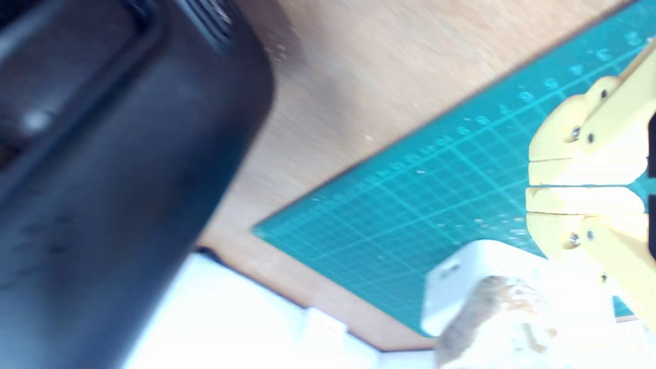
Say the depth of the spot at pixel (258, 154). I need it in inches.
13.7 in.
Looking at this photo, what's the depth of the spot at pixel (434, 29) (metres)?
0.217 m.
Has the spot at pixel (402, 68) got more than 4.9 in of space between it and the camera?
Yep.
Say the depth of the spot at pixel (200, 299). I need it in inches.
20.7 in.
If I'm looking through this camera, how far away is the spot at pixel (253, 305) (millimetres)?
565 mm.
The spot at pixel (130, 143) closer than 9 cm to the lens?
Nope.
